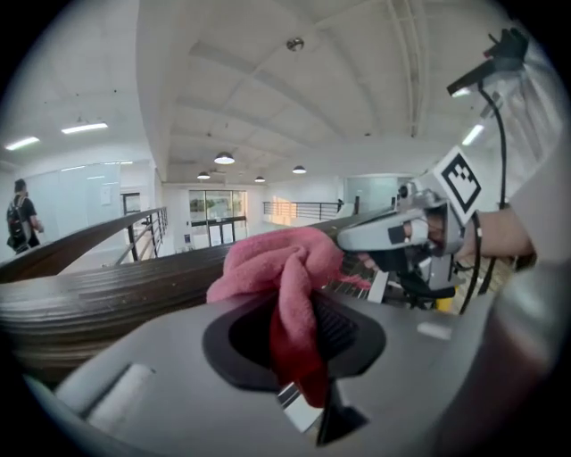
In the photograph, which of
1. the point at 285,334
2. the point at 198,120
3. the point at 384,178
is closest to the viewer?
the point at 285,334

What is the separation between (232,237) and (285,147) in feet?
19.931

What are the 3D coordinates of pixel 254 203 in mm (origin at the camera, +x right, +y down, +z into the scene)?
(-2085, -1139, 8523)

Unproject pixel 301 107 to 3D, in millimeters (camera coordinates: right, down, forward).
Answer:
(396, -3144, 3069)

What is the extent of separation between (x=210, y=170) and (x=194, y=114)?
320.7 cm

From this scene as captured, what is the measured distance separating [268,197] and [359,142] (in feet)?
19.304

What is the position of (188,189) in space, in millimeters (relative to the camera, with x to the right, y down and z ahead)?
(-4920, -1548, 5769)

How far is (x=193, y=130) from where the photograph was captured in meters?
3.372

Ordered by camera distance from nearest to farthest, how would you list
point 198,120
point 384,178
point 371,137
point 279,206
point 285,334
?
point 285,334 → point 198,120 → point 371,137 → point 384,178 → point 279,206

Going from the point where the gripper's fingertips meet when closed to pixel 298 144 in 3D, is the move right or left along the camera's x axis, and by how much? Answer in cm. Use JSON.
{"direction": "right", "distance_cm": 48.0}

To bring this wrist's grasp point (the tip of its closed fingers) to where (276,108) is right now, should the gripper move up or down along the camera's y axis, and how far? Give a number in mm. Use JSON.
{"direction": "up", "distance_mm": 3196}

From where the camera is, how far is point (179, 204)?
5.498 metres

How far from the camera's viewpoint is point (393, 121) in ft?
9.643

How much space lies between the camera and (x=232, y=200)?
787.6cm

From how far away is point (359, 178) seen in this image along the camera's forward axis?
6.175m

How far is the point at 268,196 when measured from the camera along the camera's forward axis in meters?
8.414

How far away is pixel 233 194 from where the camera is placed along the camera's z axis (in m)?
7.871

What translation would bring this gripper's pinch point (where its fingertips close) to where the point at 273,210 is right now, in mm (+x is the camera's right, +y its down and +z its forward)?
(-834, -695, 8100)

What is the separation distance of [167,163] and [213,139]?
2.633 meters

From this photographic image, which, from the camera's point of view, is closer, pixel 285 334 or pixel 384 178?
pixel 285 334

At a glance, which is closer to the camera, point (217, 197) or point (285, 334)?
point (285, 334)

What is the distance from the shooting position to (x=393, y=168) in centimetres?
390.7

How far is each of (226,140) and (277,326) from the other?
5714mm

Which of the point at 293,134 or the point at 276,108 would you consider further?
the point at 293,134

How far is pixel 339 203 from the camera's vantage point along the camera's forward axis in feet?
19.261

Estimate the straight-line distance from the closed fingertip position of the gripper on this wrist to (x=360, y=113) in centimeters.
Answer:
482.4

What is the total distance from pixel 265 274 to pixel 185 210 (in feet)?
24.854
